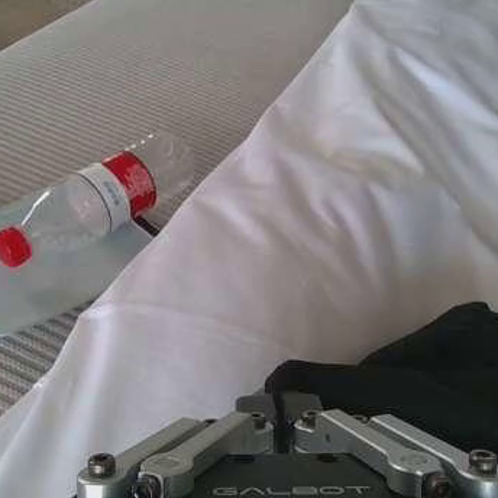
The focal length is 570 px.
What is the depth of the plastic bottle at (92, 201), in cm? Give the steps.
Actual size ≈ 5.8 cm
Edge pixels: (78, 172), (108, 232)
Size in pixels = sqrt((108 - 78)^2 + (232 - 172)^2) = 67 px
Distance from the camera = focal length * actual size / size in pixels = 570 * 5.8 / 67 = 49.3 cm
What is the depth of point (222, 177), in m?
0.395
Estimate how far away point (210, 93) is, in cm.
76.8
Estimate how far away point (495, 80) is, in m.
0.534
